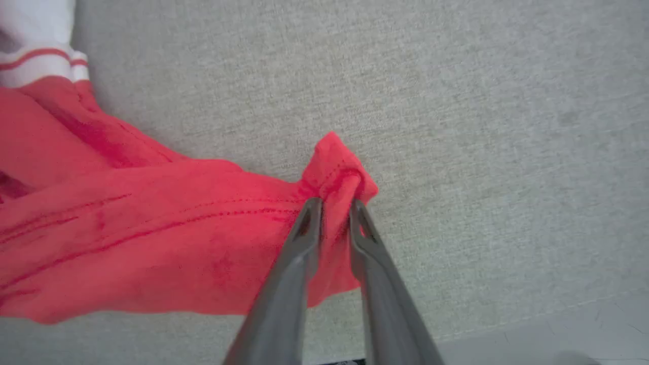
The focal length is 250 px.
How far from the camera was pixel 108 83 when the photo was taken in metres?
0.14

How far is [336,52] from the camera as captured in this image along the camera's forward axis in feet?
0.42

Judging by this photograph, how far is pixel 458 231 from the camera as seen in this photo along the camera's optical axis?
129 millimetres

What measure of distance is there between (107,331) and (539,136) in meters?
0.27

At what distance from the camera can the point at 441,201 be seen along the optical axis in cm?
12.9

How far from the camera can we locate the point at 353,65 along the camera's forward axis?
0.13m

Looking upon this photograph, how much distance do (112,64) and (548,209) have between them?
0.25m

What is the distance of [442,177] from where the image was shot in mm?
128

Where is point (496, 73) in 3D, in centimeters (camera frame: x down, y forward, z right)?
(-5.3, 12.4, 8.6)

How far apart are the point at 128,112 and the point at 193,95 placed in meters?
0.04

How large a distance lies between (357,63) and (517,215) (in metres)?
0.11

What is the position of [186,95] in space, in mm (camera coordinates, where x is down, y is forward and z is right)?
(-47, 137, -76)

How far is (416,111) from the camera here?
5.01 inches

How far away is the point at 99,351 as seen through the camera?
0.14m
